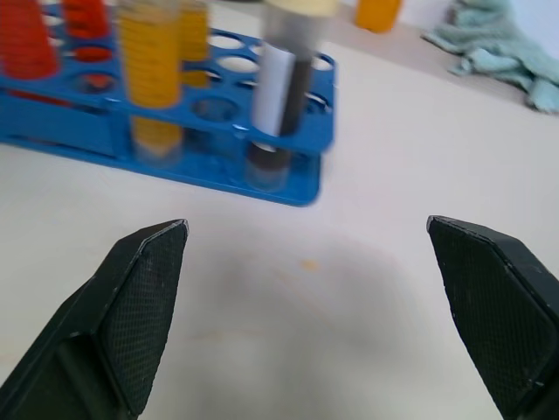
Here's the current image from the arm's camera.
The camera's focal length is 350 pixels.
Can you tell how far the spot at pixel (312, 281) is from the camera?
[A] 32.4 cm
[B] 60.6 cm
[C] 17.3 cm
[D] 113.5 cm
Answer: [C] 17.3 cm
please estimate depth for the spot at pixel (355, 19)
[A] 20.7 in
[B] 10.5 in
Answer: [A] 20.7 in
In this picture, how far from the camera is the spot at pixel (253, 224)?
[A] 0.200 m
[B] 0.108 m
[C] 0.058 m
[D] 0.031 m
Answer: [A] 0.200 m
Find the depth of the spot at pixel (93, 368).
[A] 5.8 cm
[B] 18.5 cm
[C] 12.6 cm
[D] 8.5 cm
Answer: [A] 5.8 cm
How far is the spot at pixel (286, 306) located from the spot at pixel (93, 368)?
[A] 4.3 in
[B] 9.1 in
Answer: [A] 4.3 in
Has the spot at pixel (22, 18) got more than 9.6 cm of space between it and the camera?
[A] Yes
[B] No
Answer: [A] Yes
